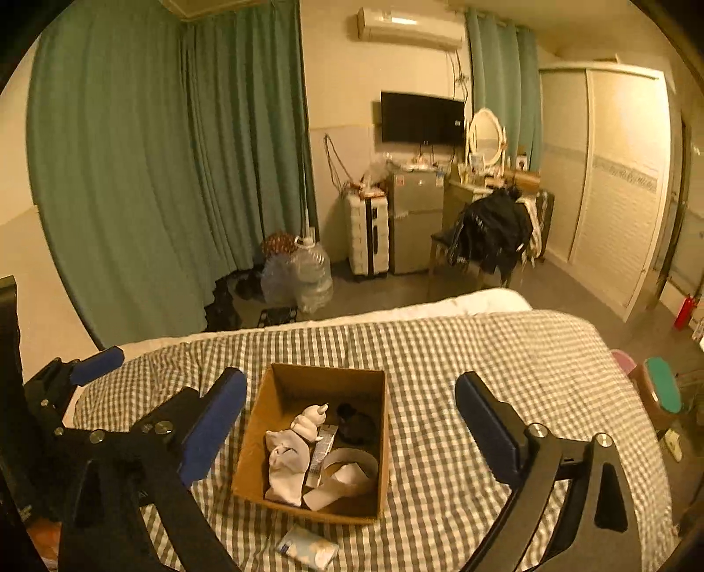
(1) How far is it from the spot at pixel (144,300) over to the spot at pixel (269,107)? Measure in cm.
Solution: 170.5
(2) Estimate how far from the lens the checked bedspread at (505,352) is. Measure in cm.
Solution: 52.6
